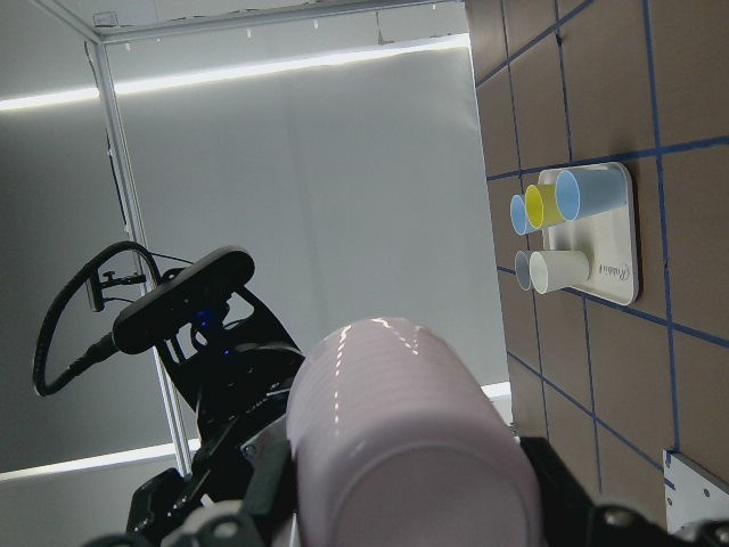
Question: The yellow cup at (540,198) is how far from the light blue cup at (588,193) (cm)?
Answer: 13.8

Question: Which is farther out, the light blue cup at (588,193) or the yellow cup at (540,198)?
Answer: yellow cup

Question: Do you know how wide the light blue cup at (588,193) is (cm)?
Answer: 6.6

